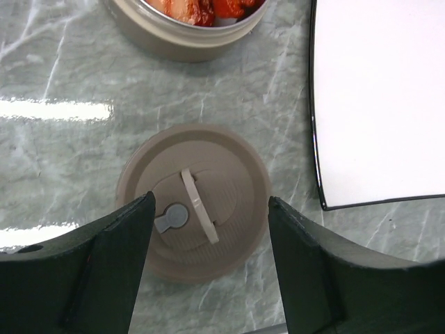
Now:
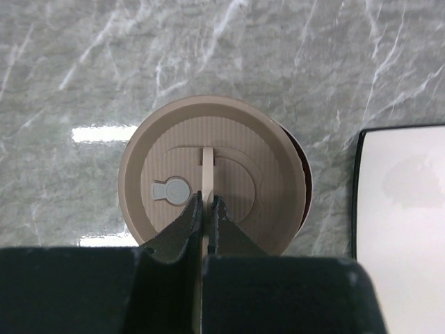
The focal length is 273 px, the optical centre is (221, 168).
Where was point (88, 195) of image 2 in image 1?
out of view
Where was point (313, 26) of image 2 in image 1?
out of view
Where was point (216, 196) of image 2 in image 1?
moved
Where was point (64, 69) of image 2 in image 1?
out of view
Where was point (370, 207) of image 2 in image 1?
[326, 39]
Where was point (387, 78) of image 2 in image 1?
out of view
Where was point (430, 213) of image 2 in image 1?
[376, 61]
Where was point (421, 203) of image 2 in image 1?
[369, 48]
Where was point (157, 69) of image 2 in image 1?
out of view
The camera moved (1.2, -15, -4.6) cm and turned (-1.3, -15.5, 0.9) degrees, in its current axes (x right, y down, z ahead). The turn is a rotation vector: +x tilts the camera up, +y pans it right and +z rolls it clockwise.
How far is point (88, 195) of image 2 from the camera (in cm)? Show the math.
In image 1: out of view, so can't triangulate
Estimated depth ~ 23.8 cm
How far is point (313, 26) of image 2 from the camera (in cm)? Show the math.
In image 1: out of view, so can't triangulate
Estimated depth ~ 24.5 cm
